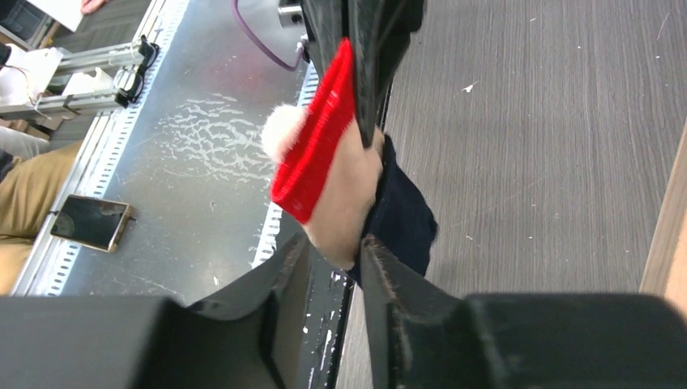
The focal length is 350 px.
**Question:** Left/right offset of the sock @ <322, 190> with respect to the end effector in millimeters? No need to be exact. Spell it out.
**Answer:** left: three millimetres

